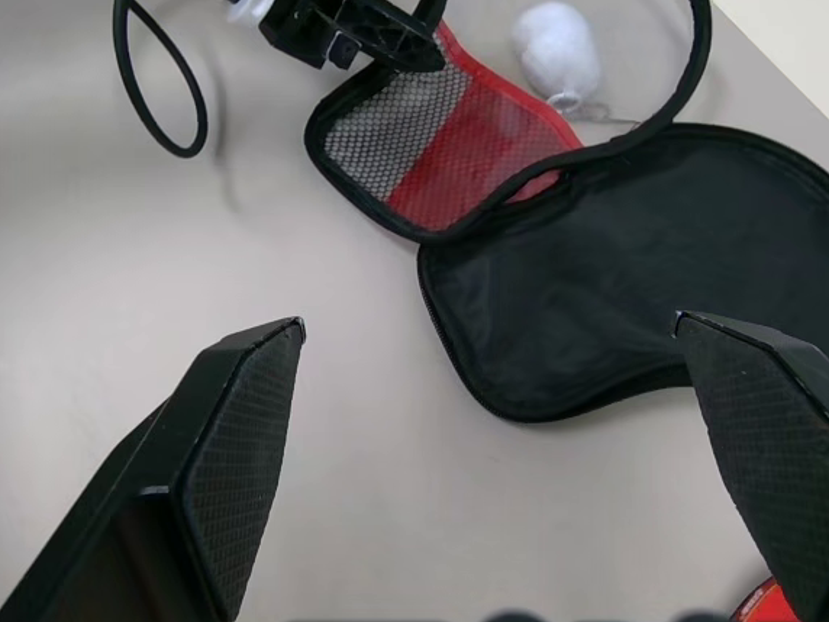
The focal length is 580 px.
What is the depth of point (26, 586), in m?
0.053
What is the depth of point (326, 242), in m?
0.295
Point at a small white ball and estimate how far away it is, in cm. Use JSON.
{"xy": [557, 45], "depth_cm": 33.8}
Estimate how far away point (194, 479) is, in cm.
6.2
